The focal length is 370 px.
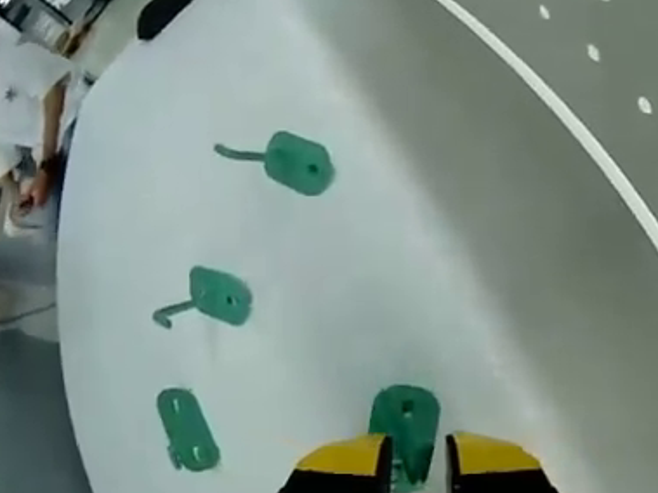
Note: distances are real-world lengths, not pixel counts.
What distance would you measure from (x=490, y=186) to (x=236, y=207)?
5.12 inches

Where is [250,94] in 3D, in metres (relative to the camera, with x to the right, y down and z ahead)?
(-0.055, -0.098, 0.224)

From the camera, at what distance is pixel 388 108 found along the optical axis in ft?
0.55

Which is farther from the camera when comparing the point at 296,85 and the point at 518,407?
the point at 296,85

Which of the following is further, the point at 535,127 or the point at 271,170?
the point at 271,170

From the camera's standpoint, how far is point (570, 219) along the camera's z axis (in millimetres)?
115

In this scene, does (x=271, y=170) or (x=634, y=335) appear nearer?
(x=634, y=335)

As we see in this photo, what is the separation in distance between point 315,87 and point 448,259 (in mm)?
127

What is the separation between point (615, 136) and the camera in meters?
0.10

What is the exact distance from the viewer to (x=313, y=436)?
141mm

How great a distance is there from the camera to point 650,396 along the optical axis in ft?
0.27

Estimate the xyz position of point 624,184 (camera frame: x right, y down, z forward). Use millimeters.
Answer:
(110, -26, 105)

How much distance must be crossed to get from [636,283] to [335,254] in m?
0.12

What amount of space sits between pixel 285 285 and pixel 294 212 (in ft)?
0.12

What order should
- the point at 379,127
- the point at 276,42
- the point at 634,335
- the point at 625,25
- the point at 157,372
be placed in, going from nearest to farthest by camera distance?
1. the point at 625,25
2. the point at 634,335
3. the point at 379,127
4. the point at 157,372
5. the point at 276,42

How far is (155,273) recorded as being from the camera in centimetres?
22.0

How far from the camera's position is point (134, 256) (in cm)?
23.9

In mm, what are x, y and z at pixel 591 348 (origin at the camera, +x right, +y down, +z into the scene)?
(89, 36, 100)

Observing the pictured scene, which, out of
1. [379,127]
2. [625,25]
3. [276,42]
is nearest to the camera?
[625,25]

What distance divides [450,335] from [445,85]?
0.12 m

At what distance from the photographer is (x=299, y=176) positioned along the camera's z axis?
17.3cm

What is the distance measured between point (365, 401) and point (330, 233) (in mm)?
73

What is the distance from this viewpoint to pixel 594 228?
110 millimetres
